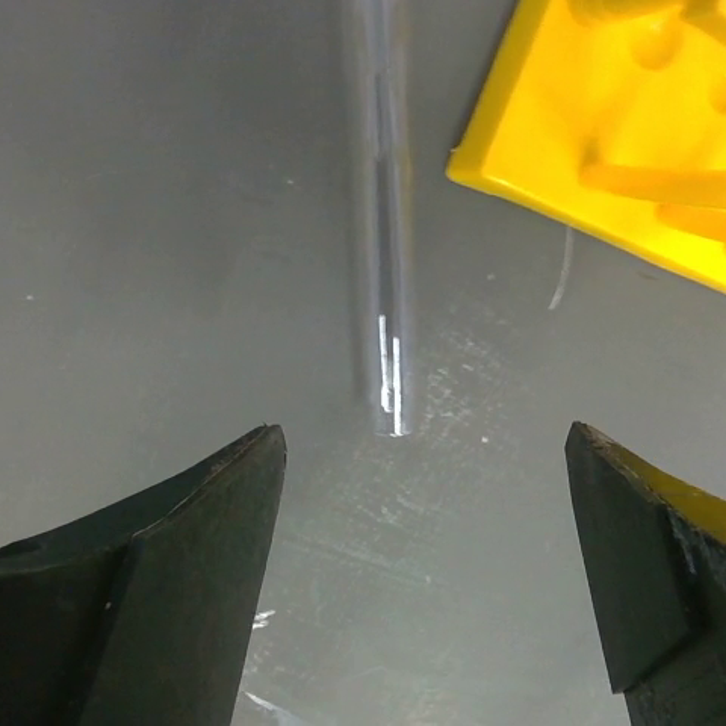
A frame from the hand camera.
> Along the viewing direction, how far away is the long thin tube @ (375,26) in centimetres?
16.3 centimetres
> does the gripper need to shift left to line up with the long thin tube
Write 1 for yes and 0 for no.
1
